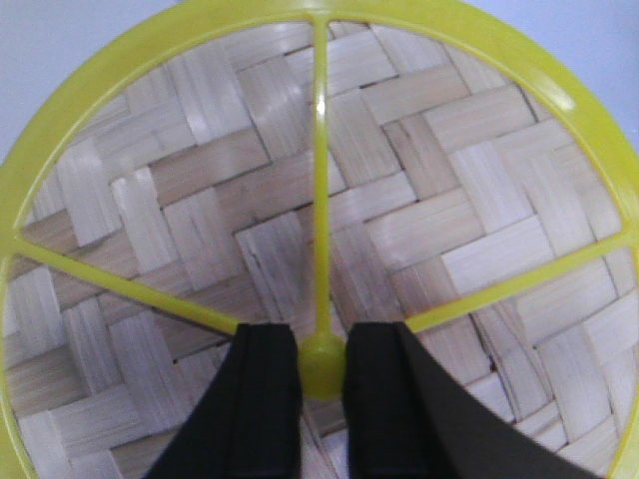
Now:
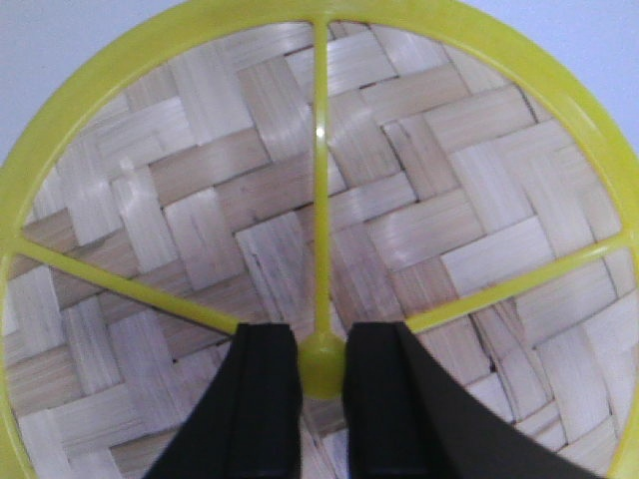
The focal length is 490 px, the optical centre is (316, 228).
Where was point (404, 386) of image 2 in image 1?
on the gripper
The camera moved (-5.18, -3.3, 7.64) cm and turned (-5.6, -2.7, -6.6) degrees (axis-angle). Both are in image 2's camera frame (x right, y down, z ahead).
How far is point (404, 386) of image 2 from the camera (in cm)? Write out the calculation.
In image 1: it moves with the camera, so can't triangulate
Depth by eye ≈ 9.3 cm
